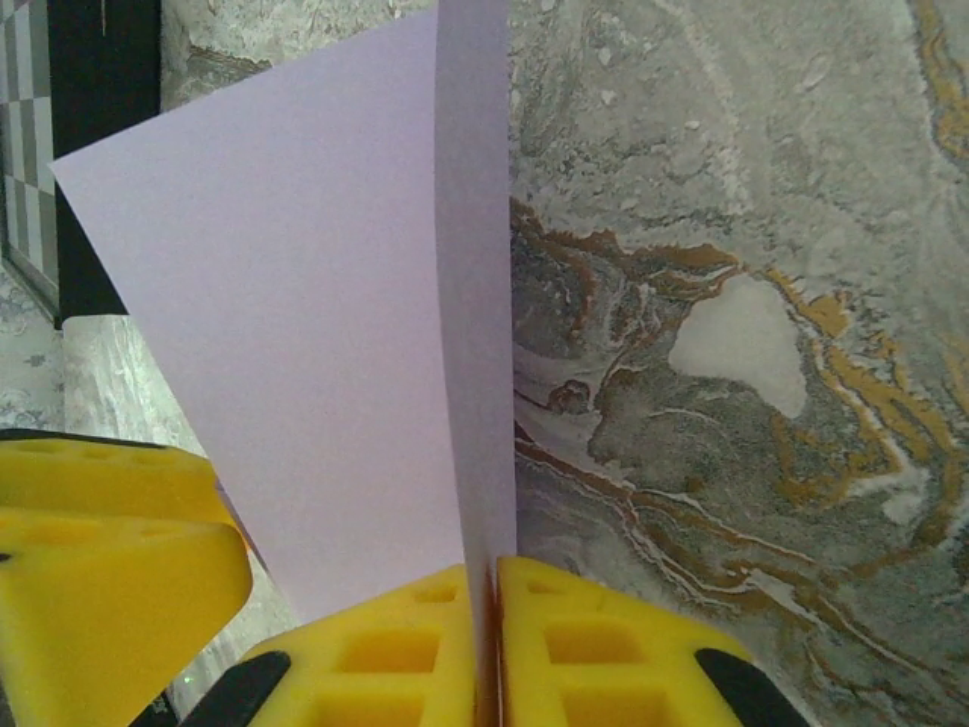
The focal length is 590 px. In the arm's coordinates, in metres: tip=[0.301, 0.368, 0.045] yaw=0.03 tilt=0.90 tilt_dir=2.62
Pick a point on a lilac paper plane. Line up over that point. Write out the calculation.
Lilac paper plane: at (270, 226)
Going straight down, the gripper lands at: (591, 549)
Offset right in the picture ≈ -0.038 m
Offset up in the picture ≈ 0.060 m
Picture right, in the arm's axes = (cos(yaw), sin(yaw)) = (cos(0.03), sin(0.03)) = (1.000, 0.030)
Picture up, in the arm's axes = (-sin(yaw), cos(yaw)) = (-0.030, 1.000)
Move = offset right × picture right + offset up × picture up = -0.038 × (1.000, 0.030) + 0.060 × (-0.030, 1.000) = (-0.040, 0.059) m
New position = tip + move = (0.301, 0.368) + (-0.040, 0.059) = (0.261, 0.427) m
Distance to move = √((-0.040)² + 0.059²) = 0.071 m
Already lined up (within 0.02 m)? 0.071 ≥ 0.02, so no
